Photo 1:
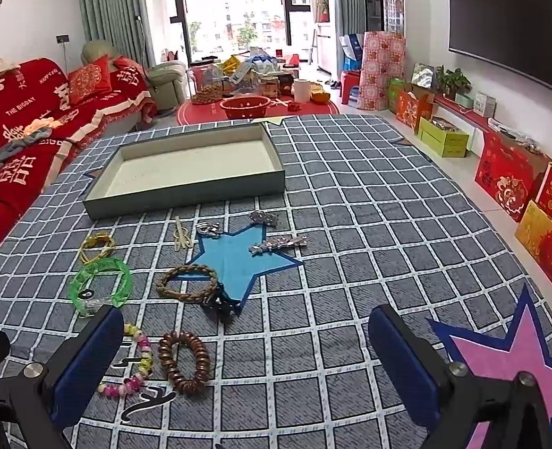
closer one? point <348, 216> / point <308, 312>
point <308, 312>

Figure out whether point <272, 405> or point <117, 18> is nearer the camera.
point <272, 405>

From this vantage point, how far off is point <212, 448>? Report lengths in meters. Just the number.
0.153

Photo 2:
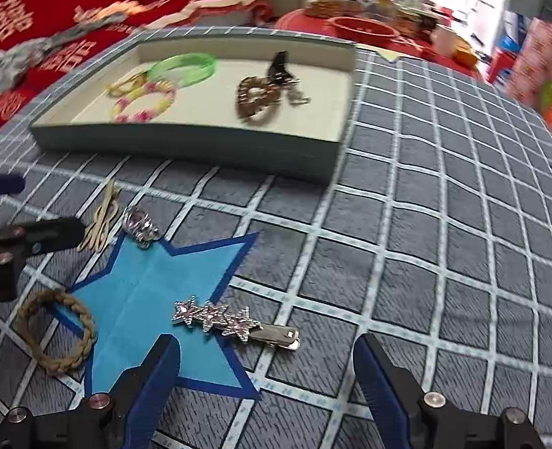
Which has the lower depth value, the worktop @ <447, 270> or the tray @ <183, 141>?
worktop

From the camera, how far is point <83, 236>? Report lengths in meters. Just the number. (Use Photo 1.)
0.336

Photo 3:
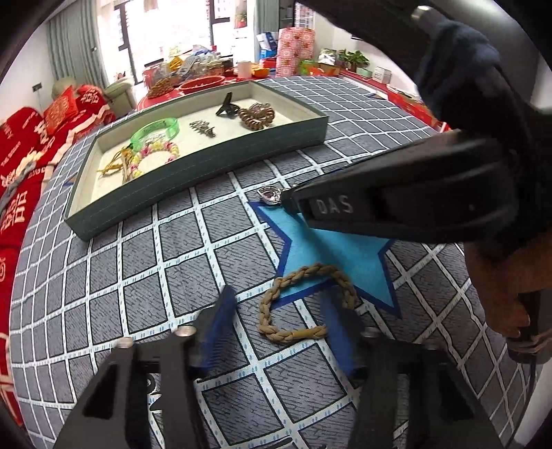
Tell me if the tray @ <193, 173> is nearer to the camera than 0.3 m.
yep

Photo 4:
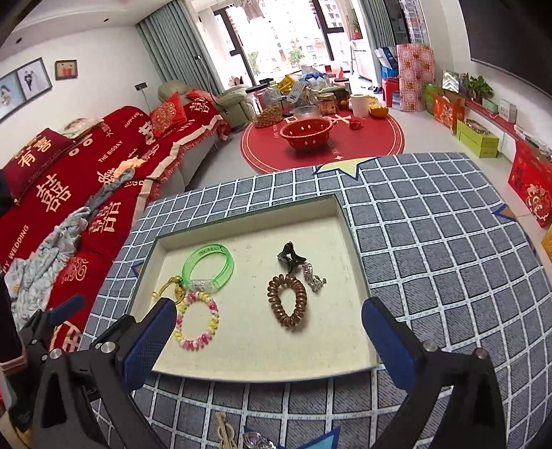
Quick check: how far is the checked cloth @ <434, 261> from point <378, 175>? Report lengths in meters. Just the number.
0.180

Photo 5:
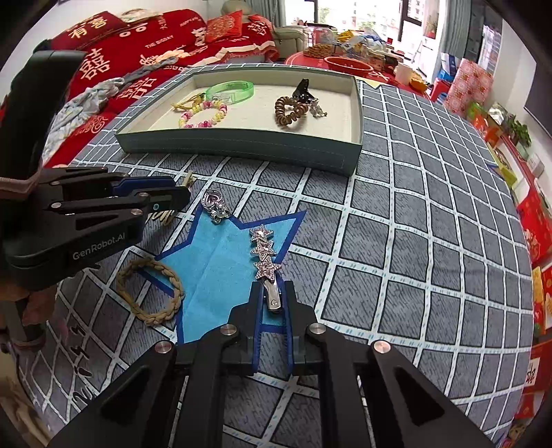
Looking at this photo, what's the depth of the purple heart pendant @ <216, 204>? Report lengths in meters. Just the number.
0.163

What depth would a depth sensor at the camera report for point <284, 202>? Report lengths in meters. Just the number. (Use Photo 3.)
0.160

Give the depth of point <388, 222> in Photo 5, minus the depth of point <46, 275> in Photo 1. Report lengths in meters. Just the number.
-0.130

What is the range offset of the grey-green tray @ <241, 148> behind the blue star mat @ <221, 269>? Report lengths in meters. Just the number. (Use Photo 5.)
0.043

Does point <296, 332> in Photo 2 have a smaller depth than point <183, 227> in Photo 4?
yep

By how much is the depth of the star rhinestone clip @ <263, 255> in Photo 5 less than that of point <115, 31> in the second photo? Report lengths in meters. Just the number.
0.790

